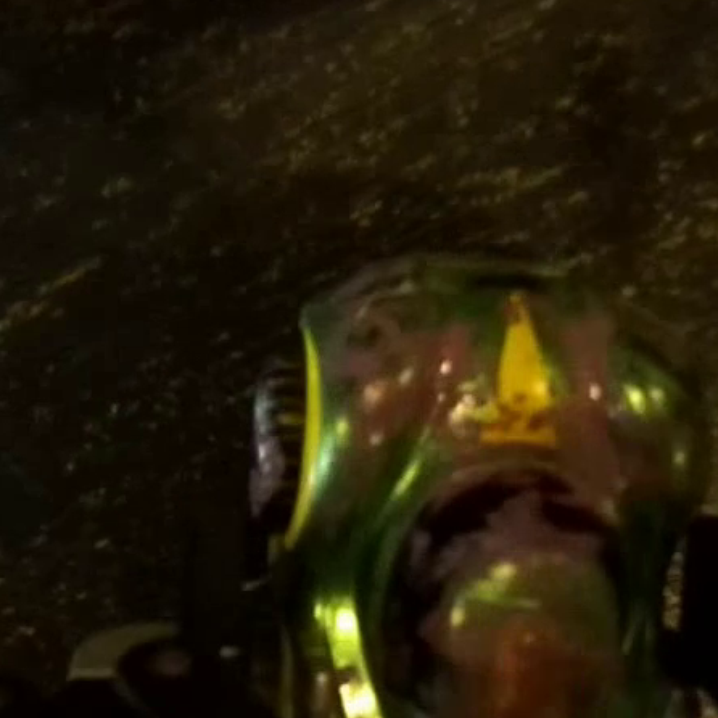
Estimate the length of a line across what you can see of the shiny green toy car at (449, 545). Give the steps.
Real size: about 5.0 cm
Edge pixels: (269, 540), (673, 553)
Apparent size = sqrt((673 - 269)^2 + (553 - 540)^2) = 404 px
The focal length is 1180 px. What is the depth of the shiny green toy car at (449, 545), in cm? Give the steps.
Depth = focal length * real size / apparent size = 1180 * 5.0 / 404 = 14.6 cm
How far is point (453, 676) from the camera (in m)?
0.140
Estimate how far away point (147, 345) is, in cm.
19.8
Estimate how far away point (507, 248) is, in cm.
19.4
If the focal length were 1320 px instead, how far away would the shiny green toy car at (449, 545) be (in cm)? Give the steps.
Depth = focal length * real size / apparent size = 1320 * 5.0 / 404 = 16.3 cm
